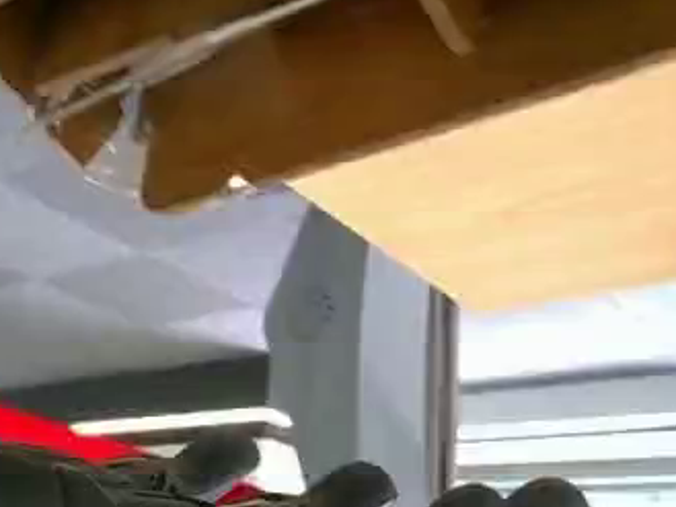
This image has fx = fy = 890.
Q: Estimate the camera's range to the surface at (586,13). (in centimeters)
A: about 16.7cm
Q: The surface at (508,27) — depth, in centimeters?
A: about 17.7cm
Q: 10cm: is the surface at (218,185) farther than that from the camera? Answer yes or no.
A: yes
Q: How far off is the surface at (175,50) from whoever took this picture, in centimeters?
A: about 19.5cm
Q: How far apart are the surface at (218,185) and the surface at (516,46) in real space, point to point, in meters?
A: about 0.078m
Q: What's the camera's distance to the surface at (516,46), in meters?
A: about 0.173m
